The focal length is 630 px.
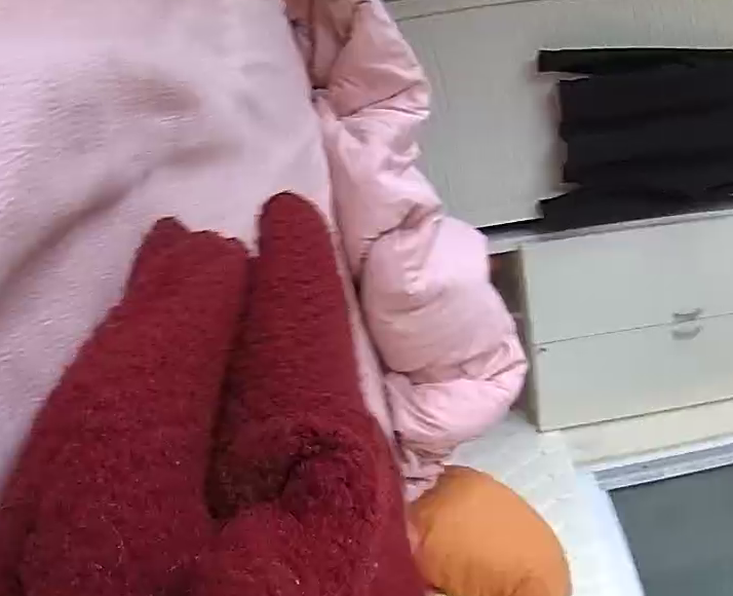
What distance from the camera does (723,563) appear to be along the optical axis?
59.20 inches

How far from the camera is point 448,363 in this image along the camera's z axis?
3.564 ft

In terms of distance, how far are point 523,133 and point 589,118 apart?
200 millimetres

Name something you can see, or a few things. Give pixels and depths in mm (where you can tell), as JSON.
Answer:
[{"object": "dark red fuzzy knit garment", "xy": [193, 565]}, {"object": "orange cushion", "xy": [501, 555], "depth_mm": 1066}, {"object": "crumpled pink quilt", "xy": [388, 164], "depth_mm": 927}]

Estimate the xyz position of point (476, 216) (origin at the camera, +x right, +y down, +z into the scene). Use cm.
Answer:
(32.8, -24.5, 184.8)

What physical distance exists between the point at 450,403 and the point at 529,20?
3.743 feet

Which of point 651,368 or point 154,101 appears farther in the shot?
point 651,368

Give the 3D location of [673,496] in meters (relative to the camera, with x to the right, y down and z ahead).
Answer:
(1.014, 0.574, 1.798)

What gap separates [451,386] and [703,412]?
4.809 feet

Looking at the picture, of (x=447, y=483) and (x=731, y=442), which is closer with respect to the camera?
(x=447, y=483)

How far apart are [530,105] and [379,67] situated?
0.87 m

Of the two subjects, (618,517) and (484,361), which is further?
(618,517)

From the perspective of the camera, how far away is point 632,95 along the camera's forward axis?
5.228 ft

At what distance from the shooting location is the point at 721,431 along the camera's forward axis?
76.17 inches

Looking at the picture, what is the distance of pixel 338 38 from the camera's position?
0.96 meters

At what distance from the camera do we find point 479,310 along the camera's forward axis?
3.594ft

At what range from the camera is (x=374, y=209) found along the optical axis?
899mm

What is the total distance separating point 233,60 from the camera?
1.580 feet
